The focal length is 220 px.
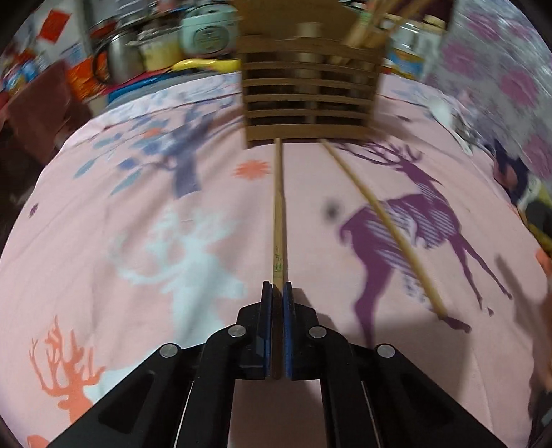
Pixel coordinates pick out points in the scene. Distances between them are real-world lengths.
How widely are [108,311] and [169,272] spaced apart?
0.056 m

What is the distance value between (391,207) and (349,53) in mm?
149

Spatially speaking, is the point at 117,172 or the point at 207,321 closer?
the point at 207,321

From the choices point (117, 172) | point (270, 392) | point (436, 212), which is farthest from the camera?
point (117, 172)

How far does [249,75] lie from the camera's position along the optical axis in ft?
0.542

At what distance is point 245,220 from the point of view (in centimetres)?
15.7

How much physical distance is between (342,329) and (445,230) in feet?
0.446

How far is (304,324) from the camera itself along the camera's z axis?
0.084m

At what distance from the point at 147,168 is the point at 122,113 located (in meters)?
0.251

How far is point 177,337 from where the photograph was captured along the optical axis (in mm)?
105

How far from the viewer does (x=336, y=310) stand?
119mm

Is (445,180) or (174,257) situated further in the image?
(445,180)

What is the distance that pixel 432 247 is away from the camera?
0.146 meters

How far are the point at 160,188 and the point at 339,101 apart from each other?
191 millimetres

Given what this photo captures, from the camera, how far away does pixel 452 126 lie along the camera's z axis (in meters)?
0.309

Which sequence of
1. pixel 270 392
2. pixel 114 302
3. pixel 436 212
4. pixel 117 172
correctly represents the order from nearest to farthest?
pixel 270 392 → pixel 114 302 → pixel 436 212 → pixel 117 172

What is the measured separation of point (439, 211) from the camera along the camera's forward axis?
0.555 ft

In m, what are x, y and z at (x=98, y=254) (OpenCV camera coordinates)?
(-0.142, 0.022, 0.132)

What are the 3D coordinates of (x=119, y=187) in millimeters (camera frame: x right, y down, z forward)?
(-156, -39, 177)

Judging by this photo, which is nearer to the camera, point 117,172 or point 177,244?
point 177,244

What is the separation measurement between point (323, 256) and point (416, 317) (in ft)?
0.257

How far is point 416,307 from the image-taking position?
0.118m

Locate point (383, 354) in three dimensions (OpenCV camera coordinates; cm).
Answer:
(3.8, 4.5, 6.1)
